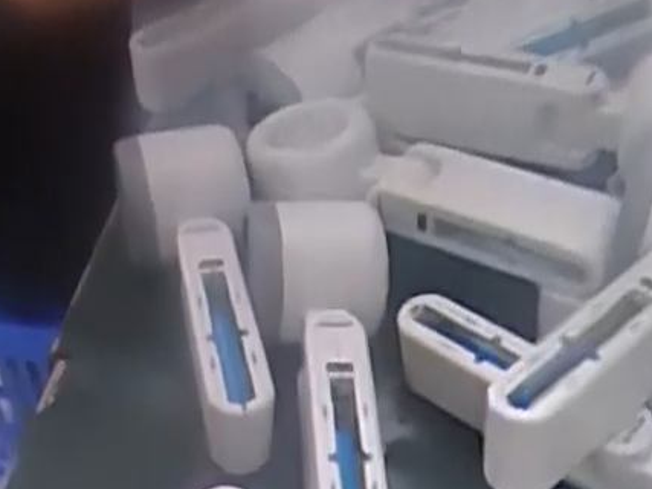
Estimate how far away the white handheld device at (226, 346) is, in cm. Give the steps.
Opposite edges: (191, 126), (235, 476)
True size ≈ 14.2 cm
Size in the image = √((235 − 191)² + (476 − 126)²) = 353 px
Focal length ≈ 1110 px
Depth = focal length × true size ÷ size in the image = 1110 × 14.2 ÷ 353 = 44.7 cm
